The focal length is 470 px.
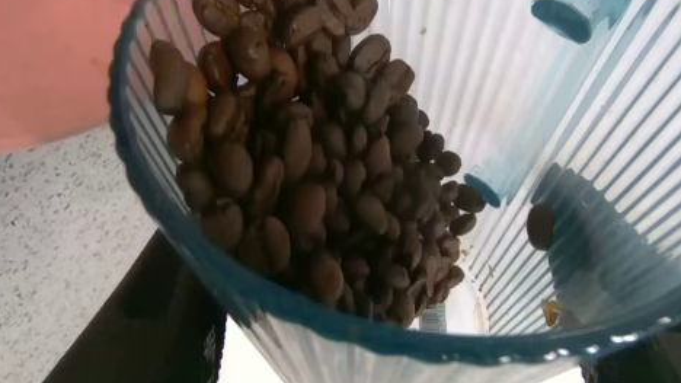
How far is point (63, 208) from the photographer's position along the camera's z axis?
0.229 meters

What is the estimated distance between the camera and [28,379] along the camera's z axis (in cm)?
29.0

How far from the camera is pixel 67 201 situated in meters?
0.228

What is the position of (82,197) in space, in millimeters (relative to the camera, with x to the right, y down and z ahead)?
(-128, 3, 237)

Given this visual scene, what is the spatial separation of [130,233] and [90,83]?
0.753ft

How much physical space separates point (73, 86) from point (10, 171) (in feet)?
0.380

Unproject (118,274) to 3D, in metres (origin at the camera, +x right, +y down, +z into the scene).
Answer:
(-0.151, 0.057, 0.325)

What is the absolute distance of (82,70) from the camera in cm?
10.0

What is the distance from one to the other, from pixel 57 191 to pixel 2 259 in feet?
0.121

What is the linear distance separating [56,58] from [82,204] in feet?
0.535

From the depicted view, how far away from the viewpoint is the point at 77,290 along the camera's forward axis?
0.285 m

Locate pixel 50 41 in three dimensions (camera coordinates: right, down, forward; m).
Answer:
(-0.060, -0.031, 0.099)

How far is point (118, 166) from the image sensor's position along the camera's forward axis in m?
0.252

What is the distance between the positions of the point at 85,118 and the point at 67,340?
27.7 centimetres

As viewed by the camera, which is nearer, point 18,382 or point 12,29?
point 12,29

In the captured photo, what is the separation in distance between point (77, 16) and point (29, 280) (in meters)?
0.181

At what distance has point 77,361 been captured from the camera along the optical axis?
7.0 centimetres

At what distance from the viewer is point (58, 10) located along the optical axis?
0.341 ft

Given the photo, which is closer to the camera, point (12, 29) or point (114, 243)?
point (12, 29)

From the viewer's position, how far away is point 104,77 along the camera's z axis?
0.333 ft
